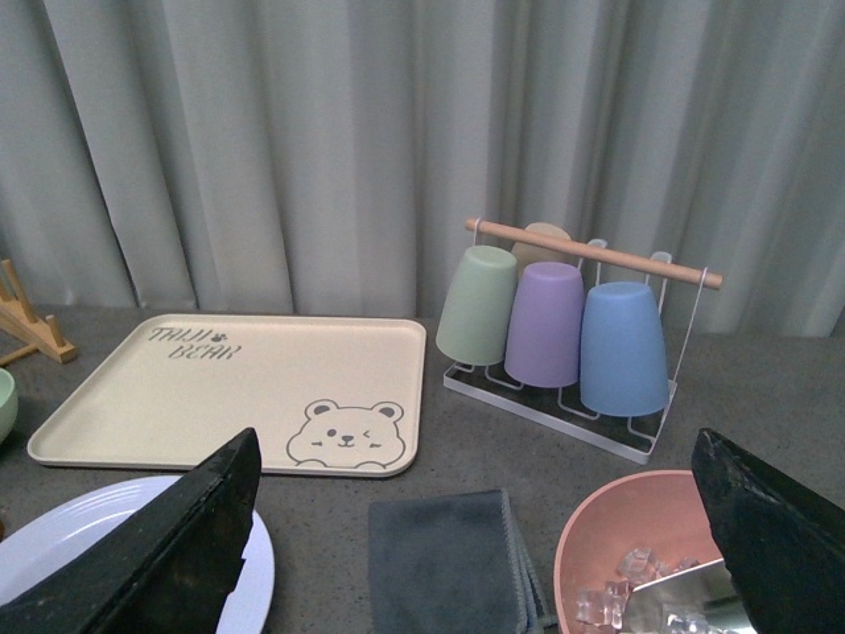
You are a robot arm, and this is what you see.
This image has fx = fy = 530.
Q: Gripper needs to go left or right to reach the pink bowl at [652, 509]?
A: Right.
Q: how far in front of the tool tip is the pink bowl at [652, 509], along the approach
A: 17.7 centimeters.
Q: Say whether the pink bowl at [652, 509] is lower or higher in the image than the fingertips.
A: Lower.
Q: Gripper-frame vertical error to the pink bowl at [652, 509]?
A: Down by 22.6 centimeters.
